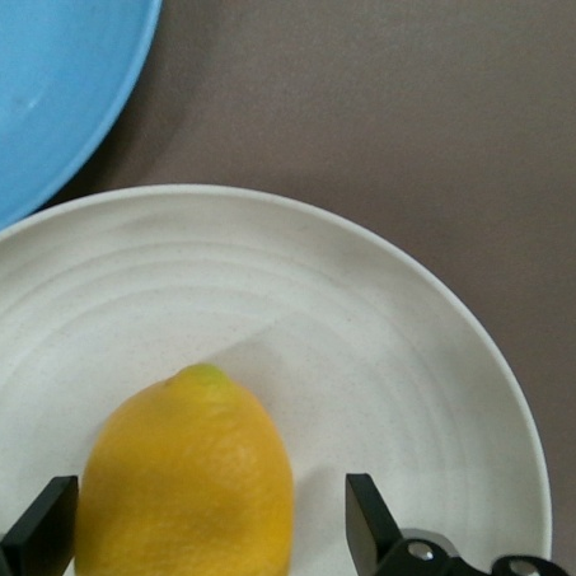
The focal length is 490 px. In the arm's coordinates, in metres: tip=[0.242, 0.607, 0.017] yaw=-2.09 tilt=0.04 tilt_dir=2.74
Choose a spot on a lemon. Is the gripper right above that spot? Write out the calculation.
Lemon: at (183, 524)
Where the gripper would land: (212, 486)
Gap right in the picture ≈ -0.006 m
Gap up in the picture ≈ 0.010 m, after correcting for the viewing angle (in raw pixels, the point is below the landing spot)
Picture right, in the arm's axes = (cos(yaw), sin(yaw)) = (cos(-2.09), sin(-2.09)) = (-0.496, -0.868)
Picture up, in the arm's axes = (-sin(yaw), cos(yaw)) = (0.868, -0.496)
Move = gap right × picture right + gap up × picture up = -0.006 × (-0.496, -0.868) + 0.010 × (0.868, -0.496) = (0.012, 0.000) m
Target = tip + move = (0.242, 0.607) + (0.012, 0.000) = (0.254, 0.607) m
Distance to move = √(0.012² + 0.000²) = 0.012 m
Lined up (within 0.02 m)? 0.012 < 0.02, so yes
